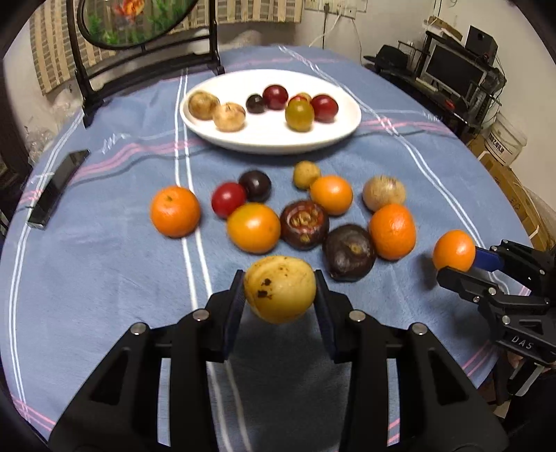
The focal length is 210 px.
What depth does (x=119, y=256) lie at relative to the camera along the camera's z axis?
0.511 feet

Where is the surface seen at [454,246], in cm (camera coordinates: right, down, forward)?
(13.1, 1.9, 11.8)

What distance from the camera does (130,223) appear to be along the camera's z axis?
176mm

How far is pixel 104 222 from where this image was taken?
0.174 metres

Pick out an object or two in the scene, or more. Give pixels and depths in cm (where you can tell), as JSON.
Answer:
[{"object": "white oval plate", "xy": [271, 138]}, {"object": "dark phone", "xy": [57, 187]}, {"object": "yellow spotted fruit", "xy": [279, 288], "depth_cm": 9.3}]

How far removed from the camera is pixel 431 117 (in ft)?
1.131

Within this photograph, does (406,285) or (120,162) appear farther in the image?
(120,162)

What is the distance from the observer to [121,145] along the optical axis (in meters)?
0.229

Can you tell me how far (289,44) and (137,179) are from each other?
117.4 cm

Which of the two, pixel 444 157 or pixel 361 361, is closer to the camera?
pixel 361 361

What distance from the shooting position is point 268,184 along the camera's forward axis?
0.622ft

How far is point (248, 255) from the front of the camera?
168 mm

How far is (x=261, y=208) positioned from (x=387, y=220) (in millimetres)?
98

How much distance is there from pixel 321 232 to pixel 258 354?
0.103m

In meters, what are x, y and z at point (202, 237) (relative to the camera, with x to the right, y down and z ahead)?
(-0.064, 0.014, 0.174)

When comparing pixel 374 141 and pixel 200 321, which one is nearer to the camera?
pixel 200 321

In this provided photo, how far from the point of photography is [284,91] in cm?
26.9

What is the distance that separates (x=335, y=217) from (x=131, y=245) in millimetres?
192
